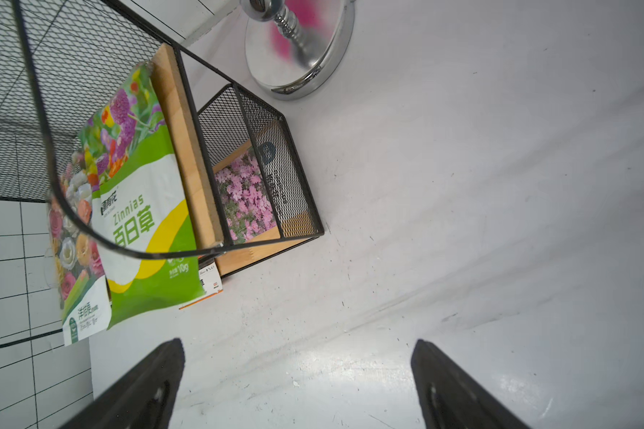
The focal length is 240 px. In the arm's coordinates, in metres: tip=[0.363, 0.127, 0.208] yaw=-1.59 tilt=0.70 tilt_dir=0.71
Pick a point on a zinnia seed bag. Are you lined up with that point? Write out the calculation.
Zinnia seed bag: pixel (141, 217)
Spot straight below the gripper: (388, 274)
Offset right in the image ≈ -0.147 m
Offset up in the image ≈ 0.053 m
Image right, in the arm's axes = (cos(yaw), sin(yaw)) = (cos(-1.59), sin(-1.59)) = (-0.019, -1.000)
Image up, in the arm's axes = (-sin(yaw), cos(yaw)) = (1.000, -0.019)
Move = offset right * image right + offset up * image up = -0.147 * (-0.019, -1.000) + 0.053 * (1.000, -0.019) = (0.056, 0.146) m
Target = tip + move = (0.363, 0.127) + (0.056, 0.146) = (0.419, 0.273) m
Distance to move = sqrt(0.056^2 + 0.146^2) = 0.156 m
Lined up (within 0.02 m)? 0.156 >= 0.02, so no
